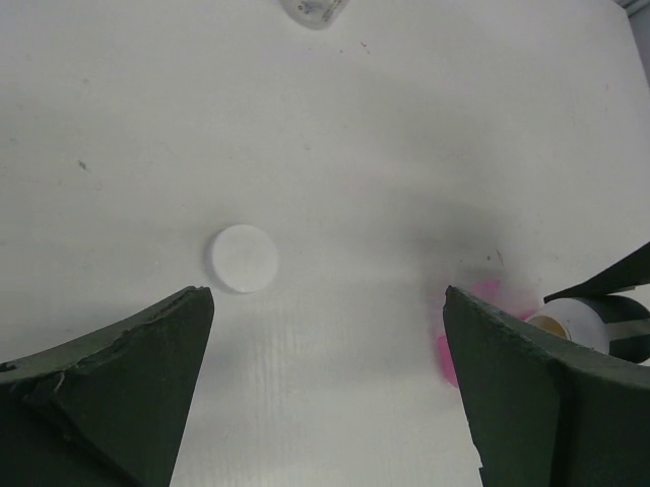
Operator: What's the sideways correction so the jaws line up with the round white cap near (245,253)?
Options: 4.5 cm right | 4.5 cm left
Robot: 4.5 cm left
Operator: Test item: indicate whether the bottle near (315,14) is located left or right of the gripper.
Options: right | left
Robot: left
Operator: If we only count the gripper's forward direction, how far is the round white cap near (245,253) from the fingertips?
Options: 3.4 cm | 5.6 cm | 2.1 cm | 9.2 cm
Robot: 5.6 cm
